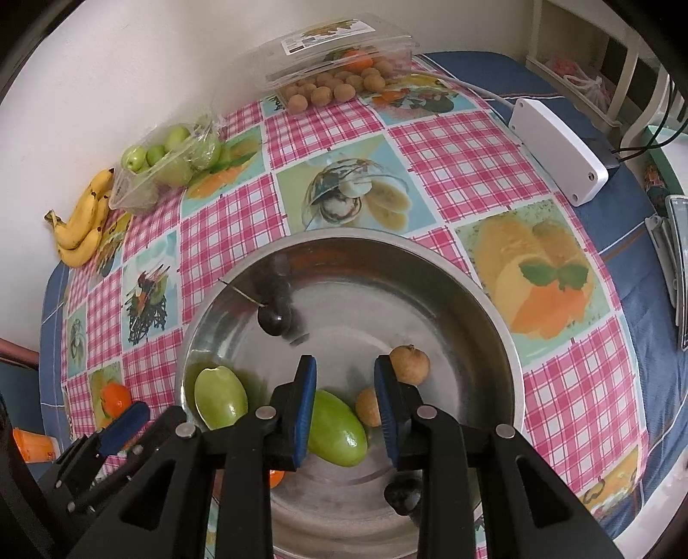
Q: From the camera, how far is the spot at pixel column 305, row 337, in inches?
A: 7.3 inches
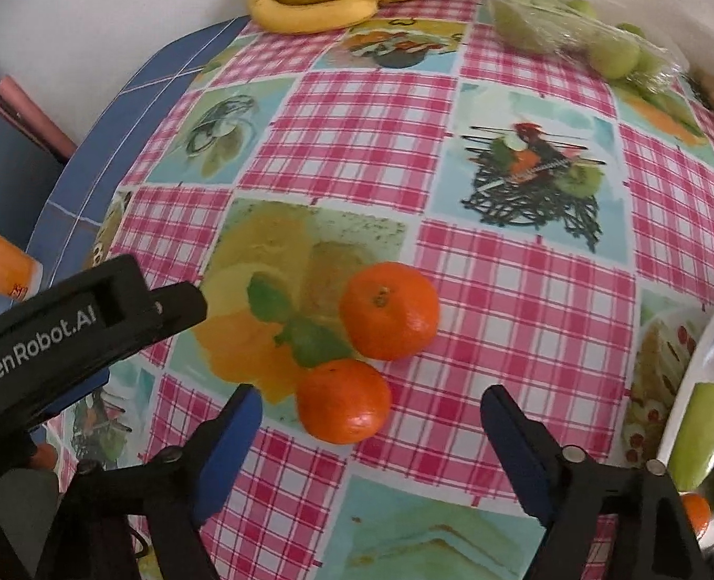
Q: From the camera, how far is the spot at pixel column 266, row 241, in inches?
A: 7.0 inches
